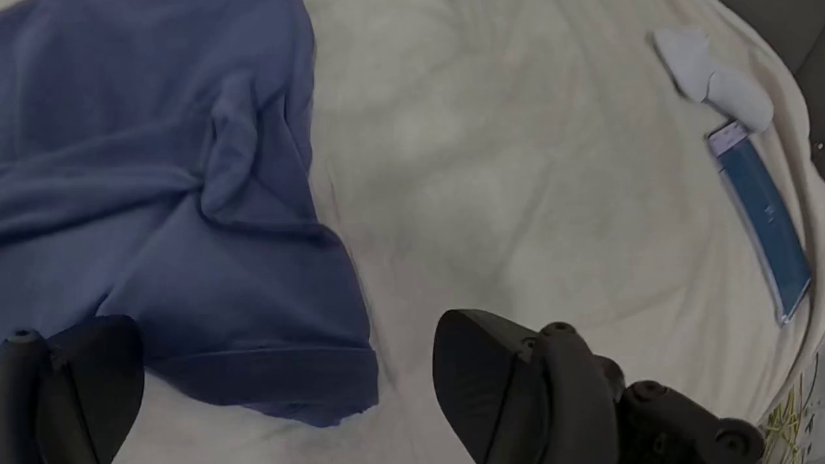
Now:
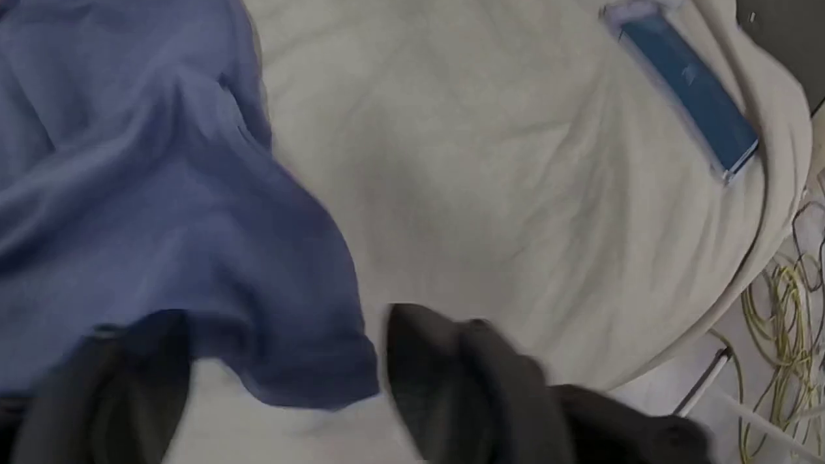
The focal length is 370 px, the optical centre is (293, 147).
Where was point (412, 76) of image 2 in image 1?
[551, 237]
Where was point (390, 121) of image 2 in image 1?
[529, 299]
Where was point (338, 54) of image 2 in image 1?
[469, 197]
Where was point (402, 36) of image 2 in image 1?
[538, 177]
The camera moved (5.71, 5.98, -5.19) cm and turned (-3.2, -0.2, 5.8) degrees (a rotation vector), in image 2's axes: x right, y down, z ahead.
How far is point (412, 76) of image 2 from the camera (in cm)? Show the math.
In image 1: (551, 237)
Lens distortion: too large to triangulate
Depth by eye ≈ 19.4 cm
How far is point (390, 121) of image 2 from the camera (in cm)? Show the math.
In image 1: (529, 299)
Lens distortion: too large to triangulate
Depth by eye ≈ 18.3 cm
